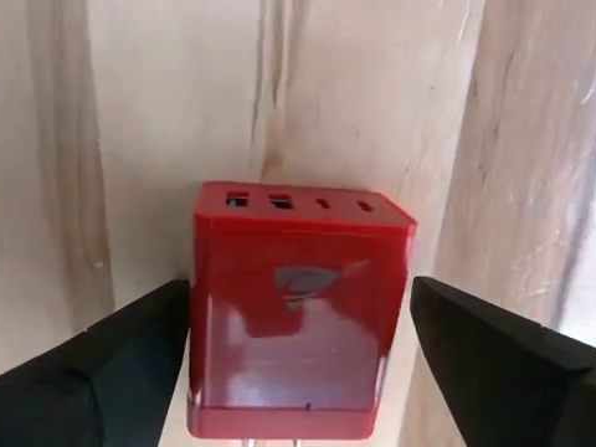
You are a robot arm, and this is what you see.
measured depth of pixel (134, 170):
87 mm.
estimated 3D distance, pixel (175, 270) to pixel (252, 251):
30 mm.
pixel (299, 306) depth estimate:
81 mm.
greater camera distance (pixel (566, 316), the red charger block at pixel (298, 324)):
Pixel (566, 316).
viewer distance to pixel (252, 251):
76 mm.
